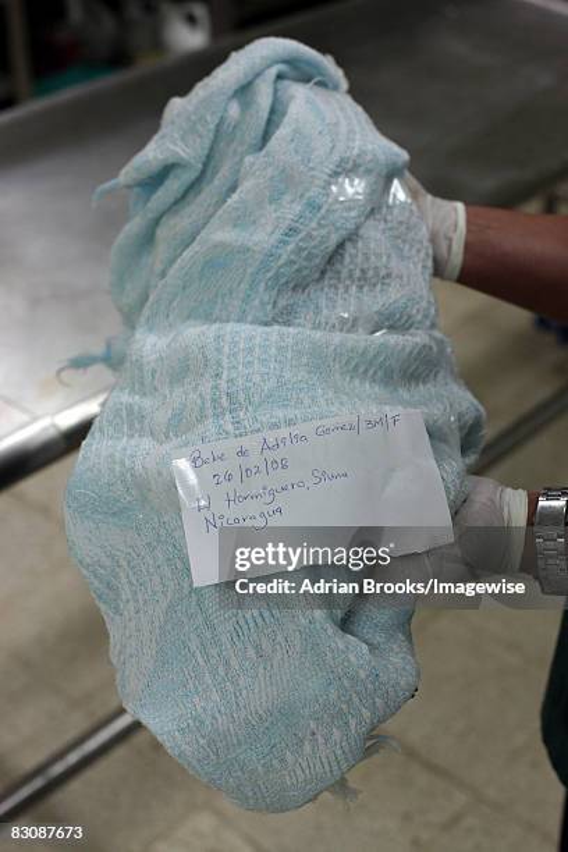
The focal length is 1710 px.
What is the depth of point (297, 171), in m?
1.197
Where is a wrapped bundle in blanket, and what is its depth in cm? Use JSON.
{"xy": [244, 357], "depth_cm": 110.5}
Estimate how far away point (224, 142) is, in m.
1.264
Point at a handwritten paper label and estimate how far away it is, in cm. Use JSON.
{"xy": [312, 483], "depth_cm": 106.3}
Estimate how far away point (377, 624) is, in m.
1.083
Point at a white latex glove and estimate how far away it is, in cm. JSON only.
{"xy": [442, 229], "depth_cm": 134.9}
